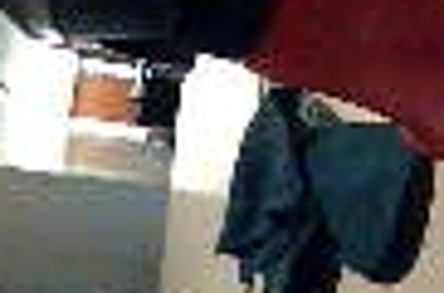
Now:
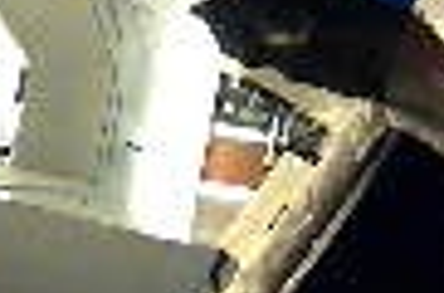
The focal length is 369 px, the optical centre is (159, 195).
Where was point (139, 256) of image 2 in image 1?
[18, 190]
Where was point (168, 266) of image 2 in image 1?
[48, 197]
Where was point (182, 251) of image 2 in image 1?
[61, 182]
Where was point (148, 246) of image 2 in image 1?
[27, 179]
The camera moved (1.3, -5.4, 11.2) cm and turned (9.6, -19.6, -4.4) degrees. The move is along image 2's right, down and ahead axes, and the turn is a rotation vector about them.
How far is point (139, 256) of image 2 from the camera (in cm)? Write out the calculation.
In image 1: (18, 190)
Lens distortion: too large to triangulate
Depth by eye ~ 235.7 cm
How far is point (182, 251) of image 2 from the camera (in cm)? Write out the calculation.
In image 1: (61, 182)
Lens distortion: small
With the camera's turn undone = (61, 182) rotated by (-9.6, 19.6, 4.4) degrees = (188, 242)
Disparity in y = 242 - 251 = -9 px, too small to triangulate
Depth by eye ~ 232.7 cm
